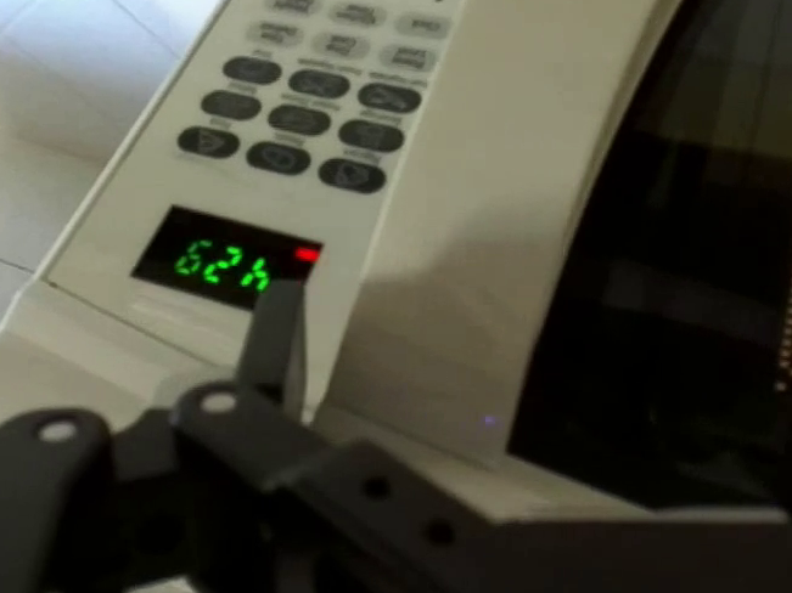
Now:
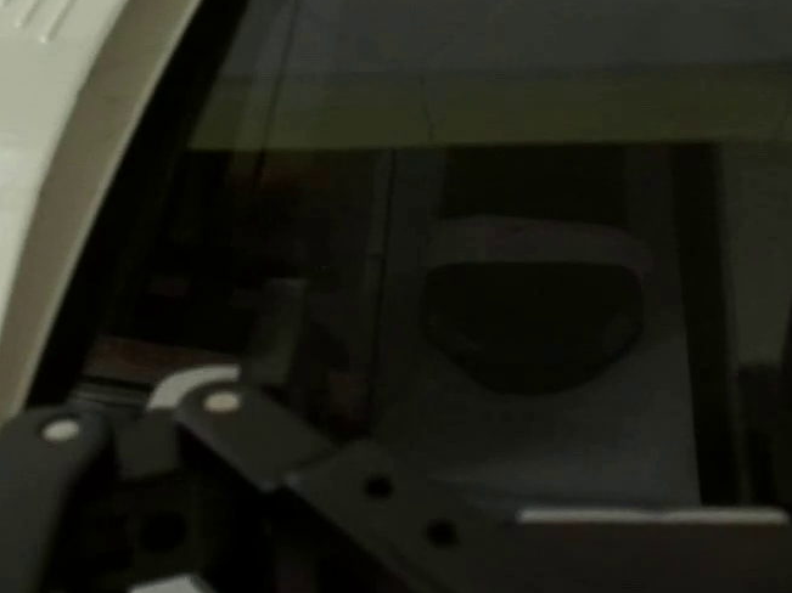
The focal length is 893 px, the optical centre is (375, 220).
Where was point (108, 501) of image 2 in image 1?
on the gripper
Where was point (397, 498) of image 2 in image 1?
on the gripper
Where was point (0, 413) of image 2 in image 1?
[538, 371]
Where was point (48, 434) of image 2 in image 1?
on the gripper
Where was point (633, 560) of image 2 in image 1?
on the gripper
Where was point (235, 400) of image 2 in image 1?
on the gripper
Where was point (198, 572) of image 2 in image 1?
on the gripper
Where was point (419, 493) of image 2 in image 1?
on the gripper
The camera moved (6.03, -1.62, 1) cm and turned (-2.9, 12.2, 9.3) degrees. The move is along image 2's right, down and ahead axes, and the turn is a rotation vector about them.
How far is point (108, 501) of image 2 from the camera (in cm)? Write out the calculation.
In image 1: it moves with the camera, so can't triangulate
Estimated depth ≈ 10.9 cm
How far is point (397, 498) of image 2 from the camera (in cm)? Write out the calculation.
In image 1: it moves with the camera, so can't triangulate
Estimated depth ≈ 9.0 cm
